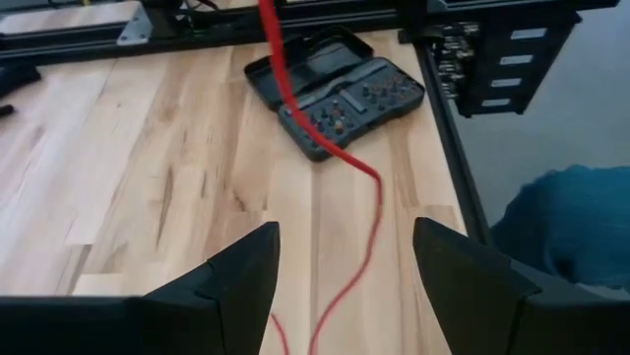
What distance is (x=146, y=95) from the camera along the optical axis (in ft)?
1.472

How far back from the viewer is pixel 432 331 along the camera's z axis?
0.809 feet

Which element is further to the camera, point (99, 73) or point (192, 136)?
point (99, 73)

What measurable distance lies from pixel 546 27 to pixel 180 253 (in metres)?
0.563

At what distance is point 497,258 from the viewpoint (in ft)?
0.249

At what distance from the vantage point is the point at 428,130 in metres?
0.357

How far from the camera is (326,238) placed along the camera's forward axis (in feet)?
0.982

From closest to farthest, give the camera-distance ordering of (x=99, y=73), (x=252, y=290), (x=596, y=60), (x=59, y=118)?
(x=252, y=290)
(x=59, y=118)
(x=99, y=73)
(x=596, y=60)

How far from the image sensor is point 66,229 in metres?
0.336

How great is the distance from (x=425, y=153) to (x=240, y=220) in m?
0.206

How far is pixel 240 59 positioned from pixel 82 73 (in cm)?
25.8

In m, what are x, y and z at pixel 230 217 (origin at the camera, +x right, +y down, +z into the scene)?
(-0.088, 0.037, 0.323)

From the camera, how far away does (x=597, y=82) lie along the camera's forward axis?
52.79 inches

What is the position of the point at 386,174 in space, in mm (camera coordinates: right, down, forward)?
(71, -7, 331)

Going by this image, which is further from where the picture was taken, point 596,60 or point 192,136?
point 596,60

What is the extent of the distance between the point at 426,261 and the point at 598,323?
0.051m

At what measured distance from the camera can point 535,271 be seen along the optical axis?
0.069 metres

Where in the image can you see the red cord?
(370,248)
